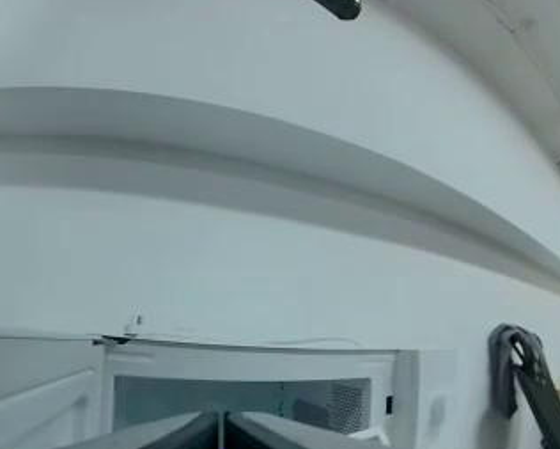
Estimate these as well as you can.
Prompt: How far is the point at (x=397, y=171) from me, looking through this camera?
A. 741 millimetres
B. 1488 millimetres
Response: A.

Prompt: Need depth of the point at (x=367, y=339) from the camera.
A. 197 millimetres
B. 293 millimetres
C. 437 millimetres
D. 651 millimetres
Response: D.

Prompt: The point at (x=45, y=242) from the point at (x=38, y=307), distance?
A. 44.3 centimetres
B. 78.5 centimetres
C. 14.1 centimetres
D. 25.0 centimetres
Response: C.

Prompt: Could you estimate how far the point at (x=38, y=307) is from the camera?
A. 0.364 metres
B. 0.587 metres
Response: A.

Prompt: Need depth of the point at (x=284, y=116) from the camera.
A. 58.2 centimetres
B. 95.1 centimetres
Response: A.

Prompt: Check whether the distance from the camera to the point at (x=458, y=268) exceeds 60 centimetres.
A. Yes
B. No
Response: A.

